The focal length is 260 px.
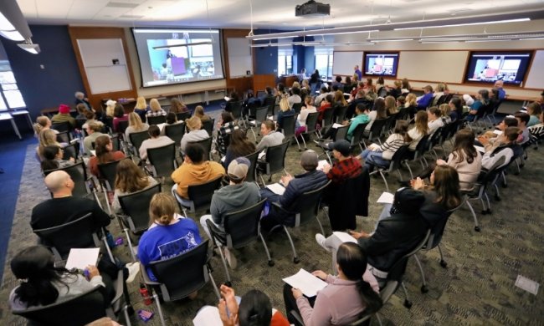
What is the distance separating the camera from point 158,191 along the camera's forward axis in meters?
2.83

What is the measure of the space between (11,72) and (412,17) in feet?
43.6

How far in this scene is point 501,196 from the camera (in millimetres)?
4281

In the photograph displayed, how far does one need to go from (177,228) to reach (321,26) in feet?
40.9

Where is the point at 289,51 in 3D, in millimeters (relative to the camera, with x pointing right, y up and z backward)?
(1159, 7198, -17031)

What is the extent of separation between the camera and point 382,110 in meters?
5.58

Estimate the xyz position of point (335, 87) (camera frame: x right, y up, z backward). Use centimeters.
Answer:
(197, 236, -823)

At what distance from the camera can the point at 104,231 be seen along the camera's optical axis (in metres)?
2.92

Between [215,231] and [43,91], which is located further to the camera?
[43,91]

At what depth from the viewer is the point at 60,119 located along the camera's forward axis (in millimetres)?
6246

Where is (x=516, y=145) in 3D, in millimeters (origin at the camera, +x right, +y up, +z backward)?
(3561, 250, -3846)

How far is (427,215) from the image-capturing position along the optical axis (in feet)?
7.27

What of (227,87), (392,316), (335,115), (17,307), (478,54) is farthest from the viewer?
(227,87)

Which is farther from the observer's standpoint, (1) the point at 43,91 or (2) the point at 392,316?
(1) the point at 43,91

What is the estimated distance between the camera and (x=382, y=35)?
1248 centimetres

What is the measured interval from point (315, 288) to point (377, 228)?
2.31ft

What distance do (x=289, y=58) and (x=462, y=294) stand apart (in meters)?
16.8

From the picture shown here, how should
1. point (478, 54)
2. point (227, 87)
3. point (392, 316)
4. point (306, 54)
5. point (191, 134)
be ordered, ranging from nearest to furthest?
point (392, 316)
point (191, 134)
point (478, 54)
point (227, 87)
point (306, 54)

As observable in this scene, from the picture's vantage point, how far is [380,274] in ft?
7.11

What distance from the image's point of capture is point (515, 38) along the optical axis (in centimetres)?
701

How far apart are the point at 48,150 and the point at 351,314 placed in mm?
4097

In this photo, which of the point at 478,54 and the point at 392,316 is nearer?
the point at 392,316

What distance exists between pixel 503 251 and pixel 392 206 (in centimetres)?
193
